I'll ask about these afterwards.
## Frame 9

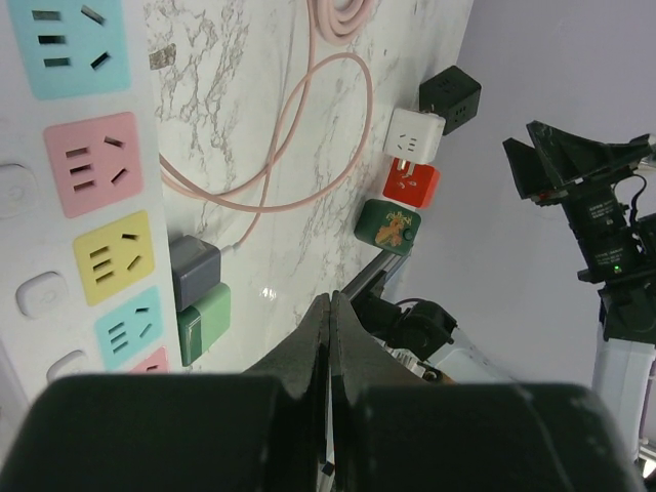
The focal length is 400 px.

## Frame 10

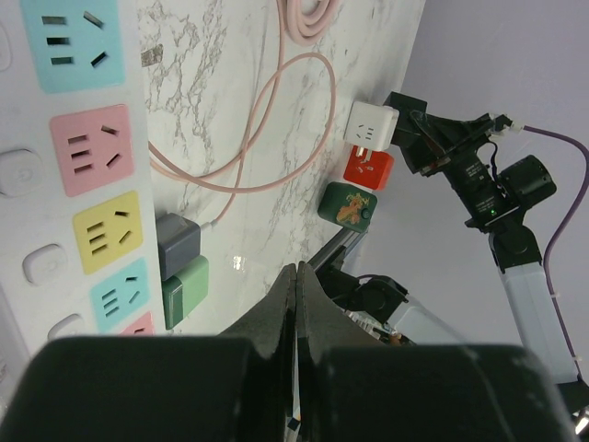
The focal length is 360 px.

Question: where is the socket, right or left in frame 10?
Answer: left

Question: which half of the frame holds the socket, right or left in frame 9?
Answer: left

